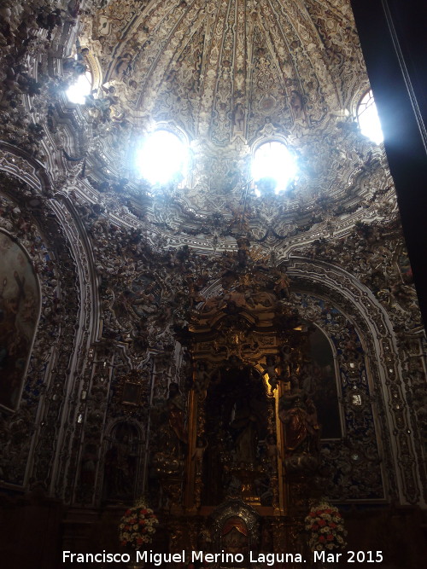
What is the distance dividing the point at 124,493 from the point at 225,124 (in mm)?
12359

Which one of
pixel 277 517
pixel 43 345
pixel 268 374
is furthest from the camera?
pixel 43 345

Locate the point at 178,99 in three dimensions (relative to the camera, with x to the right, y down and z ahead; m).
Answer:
(-1.22, -6.53, 15.82)

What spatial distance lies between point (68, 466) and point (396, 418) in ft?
24.5

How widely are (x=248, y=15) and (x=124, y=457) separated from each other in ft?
48.7

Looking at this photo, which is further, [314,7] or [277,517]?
[314,7]

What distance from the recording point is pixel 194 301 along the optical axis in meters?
10.1

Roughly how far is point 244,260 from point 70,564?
290 inches

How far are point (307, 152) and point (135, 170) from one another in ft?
18.9

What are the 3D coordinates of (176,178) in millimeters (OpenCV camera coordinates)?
(-1212, -3454, 14633)

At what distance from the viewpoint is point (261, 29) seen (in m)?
15.8

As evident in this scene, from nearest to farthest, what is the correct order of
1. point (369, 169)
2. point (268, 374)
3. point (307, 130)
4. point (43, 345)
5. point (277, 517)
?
point (277, 517)
point (268, 374)
point (43, 345)
point (369, 169)
point (307, 130)

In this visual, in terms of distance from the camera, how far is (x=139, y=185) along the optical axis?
1324 centimetres

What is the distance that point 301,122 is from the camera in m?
15.6

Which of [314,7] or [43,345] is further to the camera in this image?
[314,7]

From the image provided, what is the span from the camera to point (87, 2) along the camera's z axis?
1234 cm

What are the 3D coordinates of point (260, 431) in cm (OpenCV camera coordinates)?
(98, 304, 928)

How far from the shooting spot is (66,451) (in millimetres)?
9672

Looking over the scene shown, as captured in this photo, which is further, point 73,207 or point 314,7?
point 314,7

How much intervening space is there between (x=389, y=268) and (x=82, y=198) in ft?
27.2

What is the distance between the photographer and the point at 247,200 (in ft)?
46.8

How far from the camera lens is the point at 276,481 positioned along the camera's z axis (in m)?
7.80

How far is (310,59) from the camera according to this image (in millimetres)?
15430
